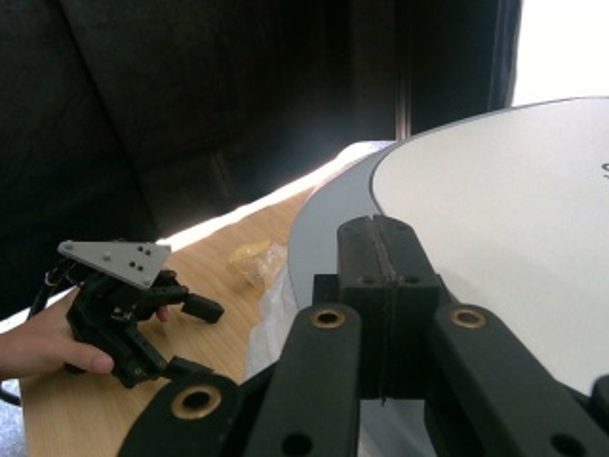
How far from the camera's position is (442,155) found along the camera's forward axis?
178mm

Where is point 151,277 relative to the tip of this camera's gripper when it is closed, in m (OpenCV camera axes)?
(-0.143, 0.034, 0.242)

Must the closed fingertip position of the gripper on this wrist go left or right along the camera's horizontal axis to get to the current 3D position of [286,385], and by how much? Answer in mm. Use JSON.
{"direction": "left", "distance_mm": 20}

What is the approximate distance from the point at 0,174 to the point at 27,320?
83.7 centimetres

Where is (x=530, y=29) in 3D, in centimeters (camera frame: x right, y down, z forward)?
(87.1, -76.8, 152.2)

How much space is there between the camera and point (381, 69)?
1.52 metres

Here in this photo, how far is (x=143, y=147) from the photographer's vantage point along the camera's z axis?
1.21 m

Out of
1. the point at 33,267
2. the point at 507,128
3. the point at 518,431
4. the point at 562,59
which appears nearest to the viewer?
the point at 518,431

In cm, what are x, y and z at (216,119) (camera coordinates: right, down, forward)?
(-26.6, -33.4, 128.6)

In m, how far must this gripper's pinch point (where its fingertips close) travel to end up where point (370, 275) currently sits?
0.03

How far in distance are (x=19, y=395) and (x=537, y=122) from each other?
0.51m

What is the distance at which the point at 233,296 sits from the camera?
48.9cm

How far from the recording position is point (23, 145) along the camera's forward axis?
1.05 meters

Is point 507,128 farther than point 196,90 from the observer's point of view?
No

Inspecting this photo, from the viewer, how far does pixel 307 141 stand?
1529 millimetres

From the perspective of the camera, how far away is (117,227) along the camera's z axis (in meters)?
1.27

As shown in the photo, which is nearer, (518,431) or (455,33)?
(518,431)

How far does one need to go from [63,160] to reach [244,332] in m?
0.92

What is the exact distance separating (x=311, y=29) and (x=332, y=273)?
1.38 meters

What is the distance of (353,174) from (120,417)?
0.34m

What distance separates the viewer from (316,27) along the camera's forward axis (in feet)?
4.42

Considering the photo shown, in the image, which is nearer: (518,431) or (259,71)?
(518,431)

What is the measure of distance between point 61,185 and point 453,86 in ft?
4.10

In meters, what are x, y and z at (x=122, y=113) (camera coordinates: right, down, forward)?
(-0.481, -0.308, 1.140)

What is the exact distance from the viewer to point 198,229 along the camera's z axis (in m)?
1.41

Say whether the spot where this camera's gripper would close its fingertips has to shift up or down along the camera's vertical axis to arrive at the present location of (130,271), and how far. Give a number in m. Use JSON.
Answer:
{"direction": "down", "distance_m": 0.028}

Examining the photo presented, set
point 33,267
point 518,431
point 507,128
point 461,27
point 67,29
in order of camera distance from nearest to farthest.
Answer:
point 518,431
point 507,128
point 67,29
point 33,267
point 461,27
